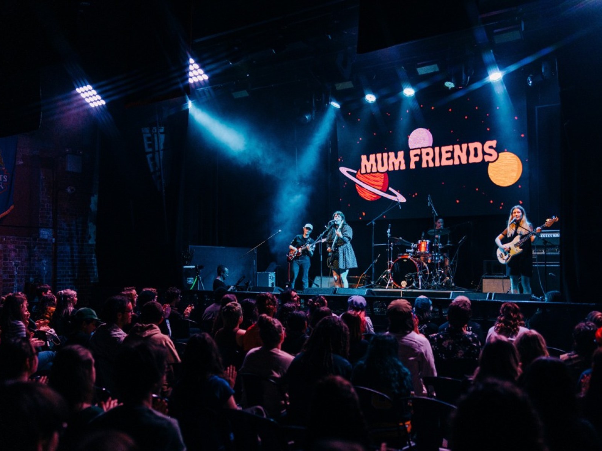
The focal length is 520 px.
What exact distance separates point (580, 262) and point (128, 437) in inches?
258

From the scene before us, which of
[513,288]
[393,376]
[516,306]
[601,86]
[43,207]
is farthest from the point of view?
[43,207]

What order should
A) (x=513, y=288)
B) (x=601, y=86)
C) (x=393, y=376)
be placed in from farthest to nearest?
(x=513, y=288) → (x=601, y=86) → (x=393, y=376)

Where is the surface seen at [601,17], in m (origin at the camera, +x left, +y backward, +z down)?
(-3.64, -6.29, -2.52)

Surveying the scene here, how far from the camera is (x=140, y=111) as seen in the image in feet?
34.6

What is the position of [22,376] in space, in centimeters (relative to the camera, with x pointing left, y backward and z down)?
(143, -267, 78)

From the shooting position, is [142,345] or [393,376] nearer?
[142,345]

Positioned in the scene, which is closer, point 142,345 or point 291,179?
point 142,345

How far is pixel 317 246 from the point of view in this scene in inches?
576

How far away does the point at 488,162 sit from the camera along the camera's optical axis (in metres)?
11.9

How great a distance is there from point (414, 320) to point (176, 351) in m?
2.12

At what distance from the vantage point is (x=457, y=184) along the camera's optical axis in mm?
12252

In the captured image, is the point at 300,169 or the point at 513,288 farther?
the point at 300,169

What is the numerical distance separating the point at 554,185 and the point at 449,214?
7.66 feet

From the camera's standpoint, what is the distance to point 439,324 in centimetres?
720

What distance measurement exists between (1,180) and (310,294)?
737cm

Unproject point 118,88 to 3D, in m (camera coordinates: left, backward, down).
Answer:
(2.98, -8.48, -2.24)

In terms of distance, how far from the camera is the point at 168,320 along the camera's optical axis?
597cm

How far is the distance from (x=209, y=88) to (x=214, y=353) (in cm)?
1091

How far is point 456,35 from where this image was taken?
9.98 metres

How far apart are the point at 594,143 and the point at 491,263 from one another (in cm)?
602

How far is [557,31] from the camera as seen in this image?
33.0 feet

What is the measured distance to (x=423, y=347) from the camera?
382cm
